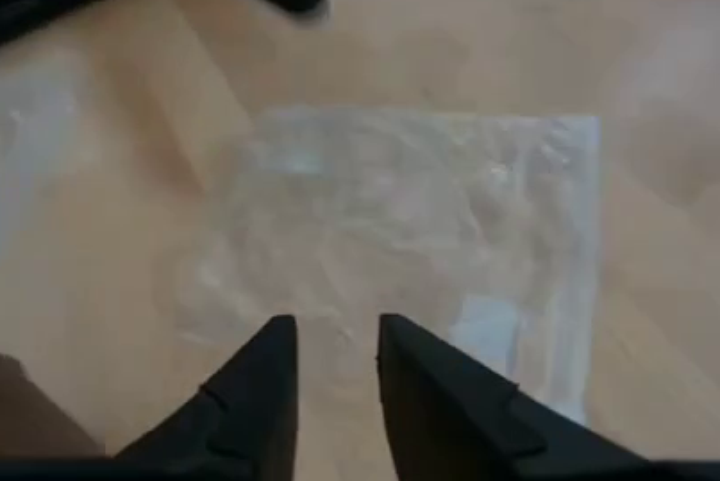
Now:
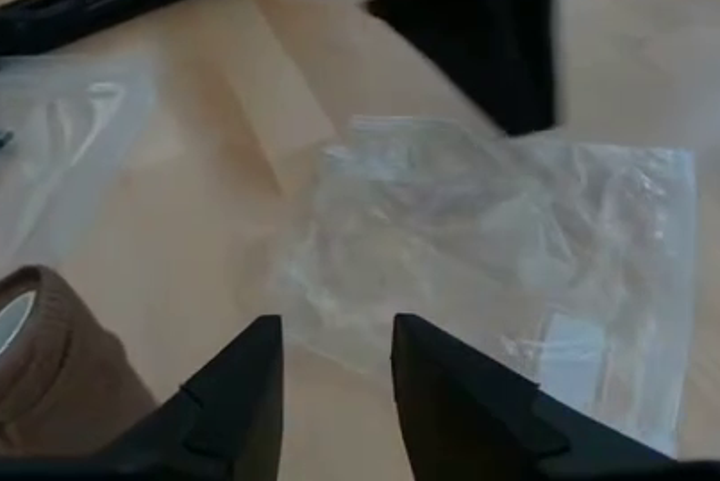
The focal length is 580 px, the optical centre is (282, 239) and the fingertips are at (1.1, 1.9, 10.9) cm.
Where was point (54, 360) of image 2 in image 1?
out of view
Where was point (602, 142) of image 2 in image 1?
[511, 114]
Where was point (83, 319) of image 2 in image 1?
out of view
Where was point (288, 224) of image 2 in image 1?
[209, 224]
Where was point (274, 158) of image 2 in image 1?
[195, 158]
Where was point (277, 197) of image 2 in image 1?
[199, 198]
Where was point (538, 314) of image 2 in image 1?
[451, 297]
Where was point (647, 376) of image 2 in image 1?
[557, 346]
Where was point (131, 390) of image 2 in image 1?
[46, 414]
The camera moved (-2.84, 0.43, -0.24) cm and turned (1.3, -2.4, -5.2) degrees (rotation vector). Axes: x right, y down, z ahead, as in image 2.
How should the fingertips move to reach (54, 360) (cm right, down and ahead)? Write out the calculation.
Match in image 1: out of view, so can't triangulate
Estimated depth: about 16.6 cm
Right of the camera = (x - centre x) * depth / focal length = (54 - 282) * 16.6 / 580 = -6.5 cm
Down from the camera = (y - centre y) * depth / focal length = (360 - 239) * 16.6 / 580 = 3.5 cm
Offset = (right, down, depth) - fingertips = (-6.5, 3.5, 16.6) - (1.1, 1.9, 10.9) = (-7.6, 1.6, 5.7) cm
Would the fingertips close on that exact spot? no
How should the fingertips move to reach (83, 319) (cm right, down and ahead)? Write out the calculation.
Match in image 1: out of view, so can't triangulate
Estimated depth: about 18.2 cm
Right of the camera = (x - centre x) * depth / focal length = (83 - 282) * 18.2 / 580 = -6.2 cm
Down from the camera = (y - centre y) * depth / focal length = (319 - 239) * 18.2 / 580 = 2.5 cm
Offset = (right, down, depth) - fingertips = (-6.2, 2.5, 18.2) - (1.1, 1.9, 10.9) = (-7.3, 0.6, 7.3) cm
Would the fingertips close on that exact spot? no
